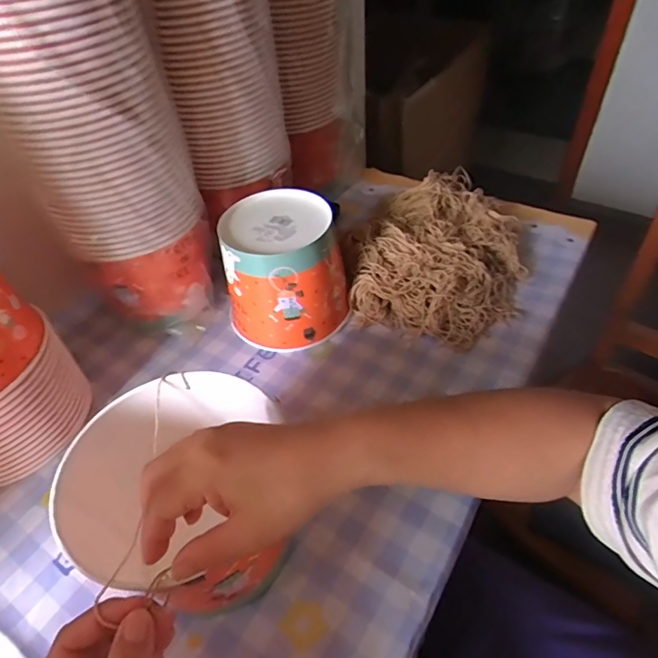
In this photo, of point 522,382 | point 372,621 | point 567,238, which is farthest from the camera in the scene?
point 567,238

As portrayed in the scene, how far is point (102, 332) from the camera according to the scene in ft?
2.103

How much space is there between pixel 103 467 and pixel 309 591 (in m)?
0.196

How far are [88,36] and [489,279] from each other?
48.3 centimetres

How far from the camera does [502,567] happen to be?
0.557 metres

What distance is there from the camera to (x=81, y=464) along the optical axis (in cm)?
35.8

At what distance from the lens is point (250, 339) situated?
1.964 feet

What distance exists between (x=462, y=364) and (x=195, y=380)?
1.028 ft

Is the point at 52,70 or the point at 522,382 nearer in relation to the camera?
the point at 52,70

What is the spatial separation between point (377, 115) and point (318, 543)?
1.074 m

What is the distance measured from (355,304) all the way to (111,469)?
0.346 m

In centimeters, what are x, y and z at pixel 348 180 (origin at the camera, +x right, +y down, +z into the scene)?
(3.3, -25.9, 83.2)

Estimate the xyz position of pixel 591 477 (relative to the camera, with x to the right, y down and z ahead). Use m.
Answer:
(0.171, 0.097, 0.311)

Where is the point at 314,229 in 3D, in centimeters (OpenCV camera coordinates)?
(-1.7, -11.2, 53.6)

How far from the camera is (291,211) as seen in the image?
1.886 feet

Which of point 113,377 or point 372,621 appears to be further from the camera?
point 113,377

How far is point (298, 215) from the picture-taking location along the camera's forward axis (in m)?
0.566

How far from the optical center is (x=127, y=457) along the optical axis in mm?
379

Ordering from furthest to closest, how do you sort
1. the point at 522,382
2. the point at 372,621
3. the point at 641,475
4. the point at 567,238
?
the point at 567,238 > the point at 522,382 > the point at 372,621 > the point at 641,475

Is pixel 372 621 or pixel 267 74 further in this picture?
pixel 267 74

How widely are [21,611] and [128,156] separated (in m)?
0.412

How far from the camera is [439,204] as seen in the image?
70.1cm

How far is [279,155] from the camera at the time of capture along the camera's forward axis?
625mm
